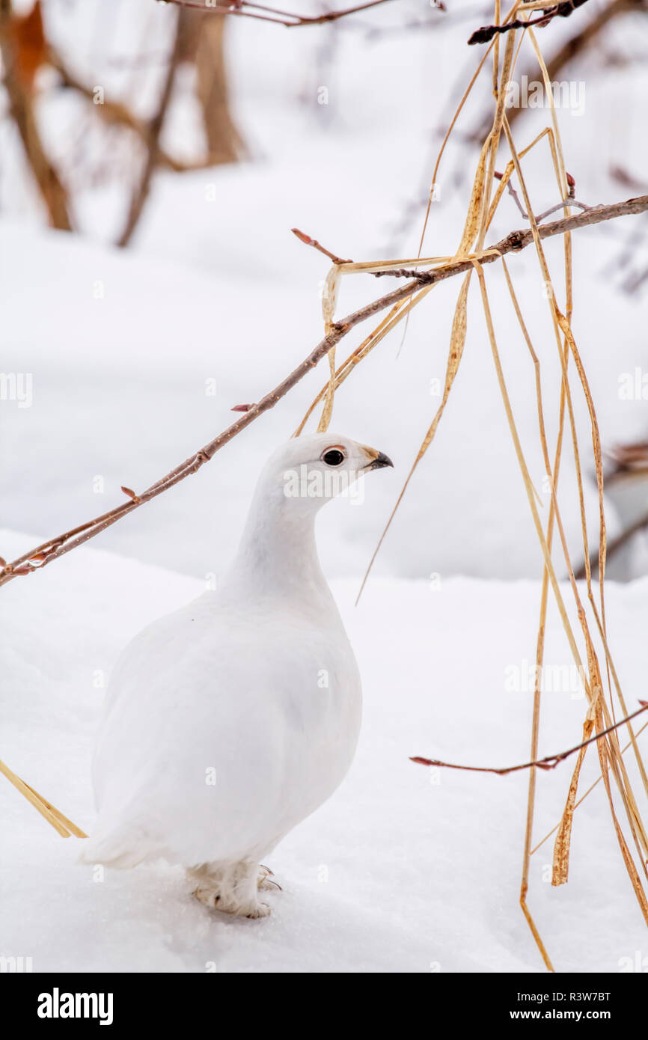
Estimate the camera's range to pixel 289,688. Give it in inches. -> 36.7
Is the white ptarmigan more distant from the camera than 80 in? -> No
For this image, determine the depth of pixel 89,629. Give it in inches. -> 53.0
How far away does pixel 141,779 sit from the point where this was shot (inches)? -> 35.2
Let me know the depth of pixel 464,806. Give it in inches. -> 48.3
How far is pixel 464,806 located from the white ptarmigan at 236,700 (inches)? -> 14.8
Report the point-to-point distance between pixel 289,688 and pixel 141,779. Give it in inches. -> 4.2
